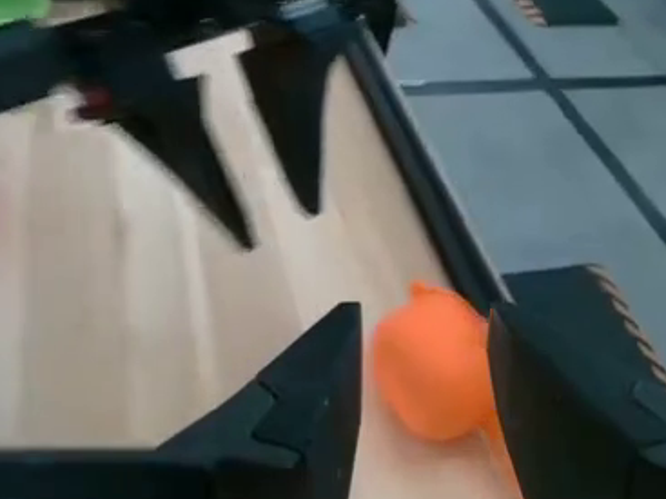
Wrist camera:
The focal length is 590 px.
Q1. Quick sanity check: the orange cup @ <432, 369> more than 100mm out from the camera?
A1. Yes.

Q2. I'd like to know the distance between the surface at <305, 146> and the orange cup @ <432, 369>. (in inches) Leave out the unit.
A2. 4.6

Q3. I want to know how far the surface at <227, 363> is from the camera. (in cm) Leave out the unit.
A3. 31.7

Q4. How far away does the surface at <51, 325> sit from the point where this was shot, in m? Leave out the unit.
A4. 0.316

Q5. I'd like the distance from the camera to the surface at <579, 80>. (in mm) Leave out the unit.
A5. 2263

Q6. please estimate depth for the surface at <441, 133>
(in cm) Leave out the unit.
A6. 190.1

